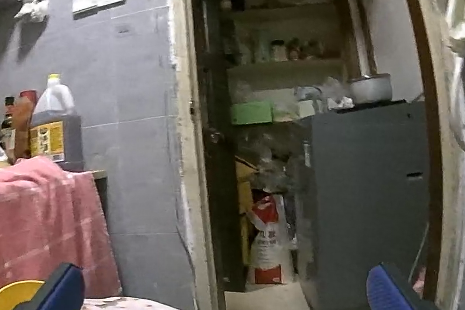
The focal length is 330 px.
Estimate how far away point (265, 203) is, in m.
1.721
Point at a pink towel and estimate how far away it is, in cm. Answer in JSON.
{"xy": [7, 225], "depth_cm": 45.7}
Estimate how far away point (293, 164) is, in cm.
156.1
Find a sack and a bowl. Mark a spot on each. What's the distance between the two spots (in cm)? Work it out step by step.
Sack: pixel (270, 267), depth ≈ 169.8 cm
Bowl: pixel (19, 291), depth ≈ 42.3 cm
Offset in the image plane ≈ 65.7 cm
Depth offset = 169.8 - 42.3 = 127.5 cm
Straight-line distance = √(offset in the image plane² + depth offset²) = √(65.7² + 127.5²) = 143.4 cm
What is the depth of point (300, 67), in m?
2.015
